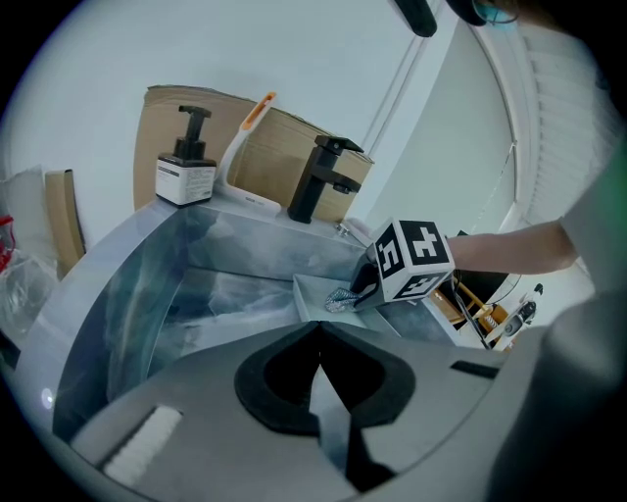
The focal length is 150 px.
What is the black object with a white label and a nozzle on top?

It is a pump dispenser bottle.

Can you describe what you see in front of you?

I see a grey basin with a black pump bottle, a white and orange handled brush and a black tap along its back edge, with cardboard behind them. On the right, a person's arm reaches in beside a cube with black and white markers, and a dark tool below it holds a crumpled, patterned item over a pale dish or tray.

What's the extra depth of the scrubber near (343, 296) beyond the black tap near (328, 176)?

around 85 mm

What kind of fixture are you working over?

A sink basin

